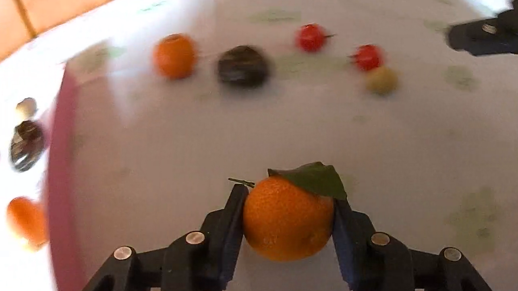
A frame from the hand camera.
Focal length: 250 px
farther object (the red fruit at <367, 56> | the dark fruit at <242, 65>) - The red fruit
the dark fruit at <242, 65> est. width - 3.9 centimeters
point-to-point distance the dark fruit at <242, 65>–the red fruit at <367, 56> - 10.9 centimeters
